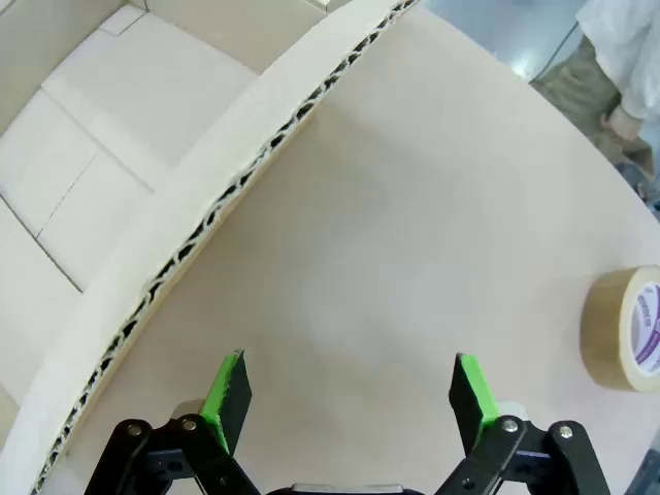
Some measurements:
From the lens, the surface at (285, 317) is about 25 centimeters away.
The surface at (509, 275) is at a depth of 27 centimeters.
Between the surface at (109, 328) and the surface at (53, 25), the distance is 31 centimeters.
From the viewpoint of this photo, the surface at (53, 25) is 22 centimeters away.
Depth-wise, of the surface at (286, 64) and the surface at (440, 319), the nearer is the surface at (286, 64).
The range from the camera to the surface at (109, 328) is 12 centimeters.
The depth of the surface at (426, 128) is 28 centimeters.
